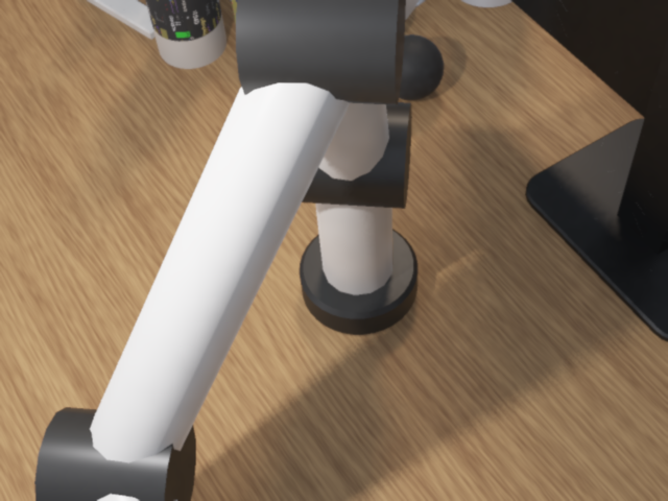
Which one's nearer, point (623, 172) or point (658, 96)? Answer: Point (658, 96)
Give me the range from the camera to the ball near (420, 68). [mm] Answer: 998 mm
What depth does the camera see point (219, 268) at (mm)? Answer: 602 mm
